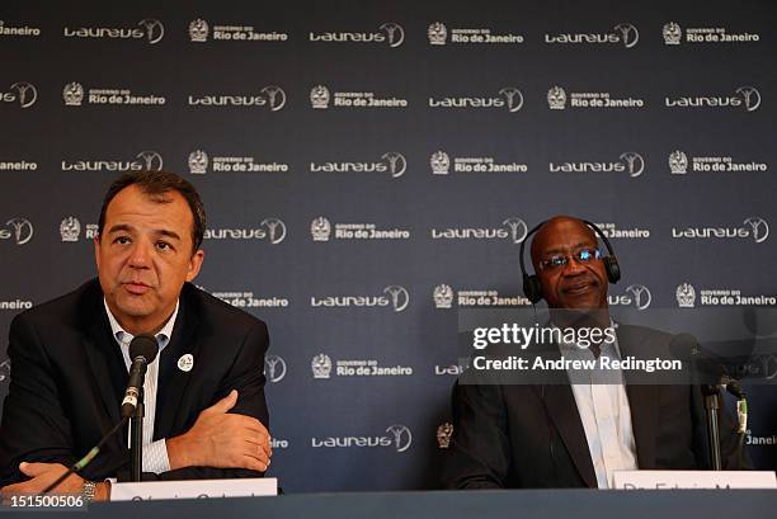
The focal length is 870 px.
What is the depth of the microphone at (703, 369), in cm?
244.7
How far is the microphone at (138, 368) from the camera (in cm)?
198.5
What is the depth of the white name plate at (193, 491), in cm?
179.7
